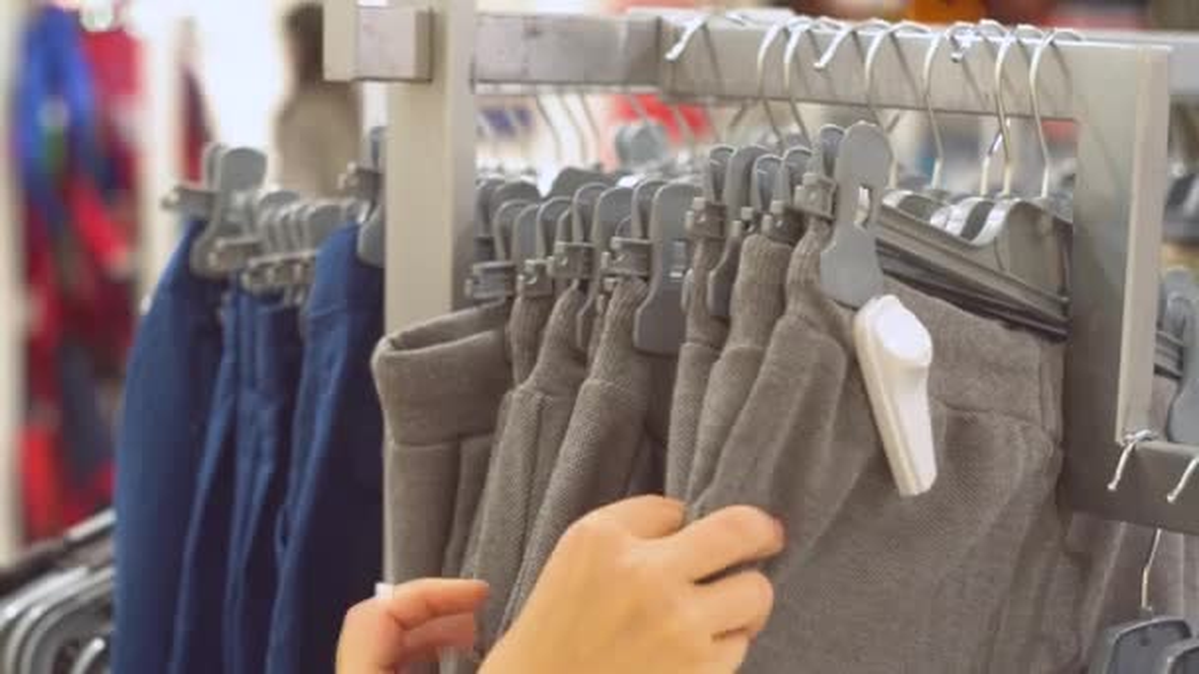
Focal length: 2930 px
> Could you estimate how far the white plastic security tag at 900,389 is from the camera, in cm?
Somewhere near 99 centimeters.
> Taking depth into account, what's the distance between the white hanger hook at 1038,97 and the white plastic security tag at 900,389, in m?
approx 0.17 meters
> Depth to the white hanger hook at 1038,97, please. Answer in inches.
It's roughly 43 inches from the lens.
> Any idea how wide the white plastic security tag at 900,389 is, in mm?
I'd say 20 millimeters.
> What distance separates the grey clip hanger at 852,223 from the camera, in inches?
Looks like 40 inches.
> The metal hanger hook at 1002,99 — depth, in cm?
Roughly 111 centimeters.
